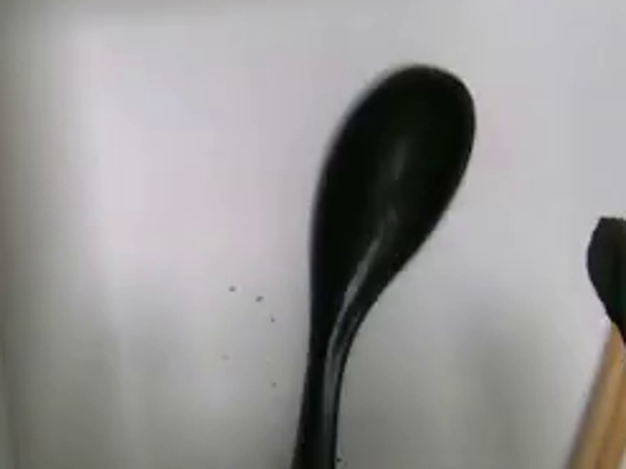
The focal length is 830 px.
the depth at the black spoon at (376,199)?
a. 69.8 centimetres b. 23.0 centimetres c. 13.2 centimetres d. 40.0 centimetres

b

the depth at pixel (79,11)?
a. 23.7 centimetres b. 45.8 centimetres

a

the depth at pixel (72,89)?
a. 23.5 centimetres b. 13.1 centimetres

a

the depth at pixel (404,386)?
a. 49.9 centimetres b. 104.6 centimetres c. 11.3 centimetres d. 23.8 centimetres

d

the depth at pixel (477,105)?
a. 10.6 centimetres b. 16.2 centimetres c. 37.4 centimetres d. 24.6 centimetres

d

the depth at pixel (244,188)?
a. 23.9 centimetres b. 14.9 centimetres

a

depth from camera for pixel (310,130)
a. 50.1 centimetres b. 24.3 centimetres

b

